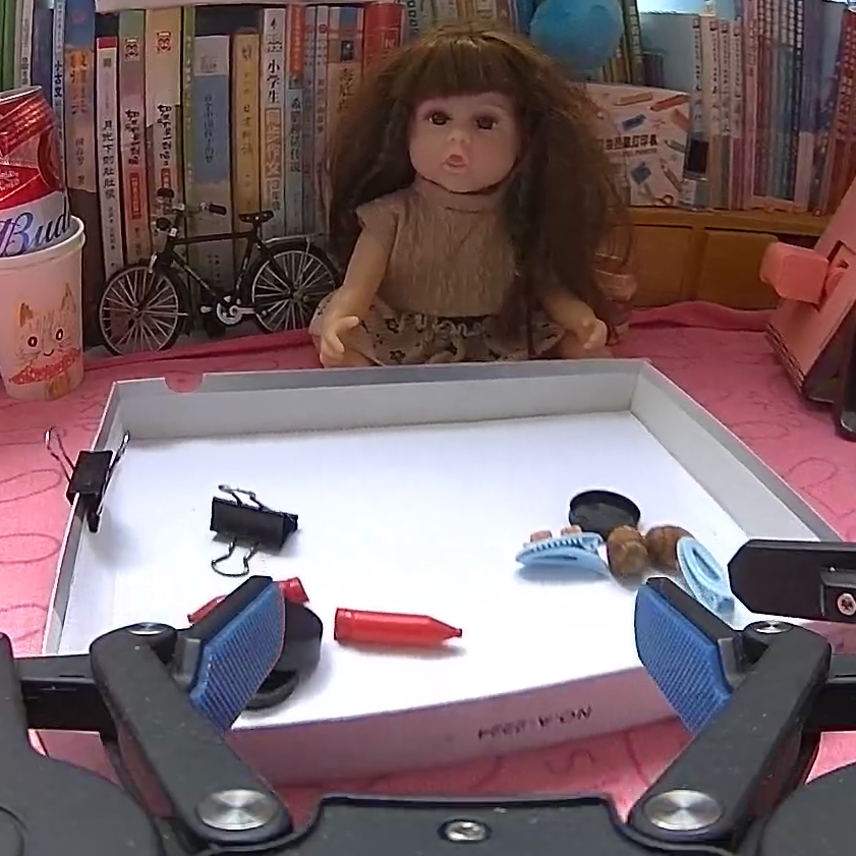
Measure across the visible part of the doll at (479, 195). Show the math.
Actual size ~ 18.7 cm
Opposite edges: (328, 195), (620, 195)
Size in the image = 620 - 328 = 292 px
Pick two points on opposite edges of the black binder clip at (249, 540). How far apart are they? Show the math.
Actual size ~ 3.1 cm
Opposite edges: (210, 519), (274, 553)
Size in the image = sqrt((274 - 210)**2 + (553 - 519)**2) = 72 px
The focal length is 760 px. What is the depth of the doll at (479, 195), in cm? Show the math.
Distance from the camera = focal length * actual size / size in the image = 760 * 18.7 / 292 = 48.7 cm
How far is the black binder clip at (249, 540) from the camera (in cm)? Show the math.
Distance from the camera = focal length * actual size / size in the image = 760 * 3.1 / 72 = 32.7 cm
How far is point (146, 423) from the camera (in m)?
0.38
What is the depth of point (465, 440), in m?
0.41
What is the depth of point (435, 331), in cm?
49.1
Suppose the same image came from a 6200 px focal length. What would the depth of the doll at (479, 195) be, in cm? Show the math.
Distance from the camera = focal length * actual size / size in the image = 6200 * 18.7 / 292 = 397.1 cm
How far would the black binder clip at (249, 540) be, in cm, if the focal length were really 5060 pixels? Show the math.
Distance from the camera = focal length * actual size / size in the image = 5060 * 3.1 / 72 = 217.9 cm
